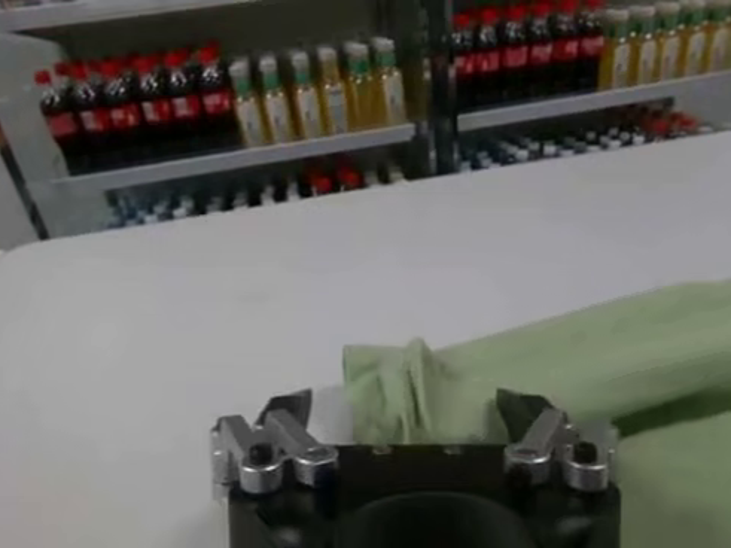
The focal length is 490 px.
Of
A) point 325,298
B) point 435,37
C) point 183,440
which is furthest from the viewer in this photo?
point 435,37

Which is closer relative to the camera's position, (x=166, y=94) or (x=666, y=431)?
(x=666, y=431)

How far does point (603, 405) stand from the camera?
0.236 meters

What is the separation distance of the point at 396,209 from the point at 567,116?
127.5cm

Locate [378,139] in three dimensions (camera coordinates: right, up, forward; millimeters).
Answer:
(35, 340, 1248)

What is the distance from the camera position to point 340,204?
54.4 centimetres

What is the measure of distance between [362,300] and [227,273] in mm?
138

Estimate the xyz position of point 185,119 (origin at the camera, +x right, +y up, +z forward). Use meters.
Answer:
(-0.432, 0.369, 1.191)

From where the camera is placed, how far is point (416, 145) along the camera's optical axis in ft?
4.196

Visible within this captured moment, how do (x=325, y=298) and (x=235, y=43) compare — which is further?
(x=235, y=43)

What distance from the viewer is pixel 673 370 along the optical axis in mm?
235

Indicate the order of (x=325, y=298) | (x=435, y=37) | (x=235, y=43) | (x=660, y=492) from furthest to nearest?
(x=235, y=43) → (x=435, y=37) → (x=325, y=298) → (x=660, y=492)

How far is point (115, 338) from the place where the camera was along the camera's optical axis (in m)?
0.361

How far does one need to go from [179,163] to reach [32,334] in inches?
35.09

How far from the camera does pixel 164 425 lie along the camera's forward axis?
0.277m

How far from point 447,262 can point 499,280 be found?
0.166 feet

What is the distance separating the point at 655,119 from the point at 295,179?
107.7cm

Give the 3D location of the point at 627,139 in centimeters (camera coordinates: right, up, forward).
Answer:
(76.0, 39.0, 140.3)

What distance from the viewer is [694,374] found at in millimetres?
234

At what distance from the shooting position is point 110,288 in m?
0.434

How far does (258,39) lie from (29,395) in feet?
4.332

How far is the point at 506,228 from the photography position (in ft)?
1.473

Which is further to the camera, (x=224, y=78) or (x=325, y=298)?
(x=224, y=78)
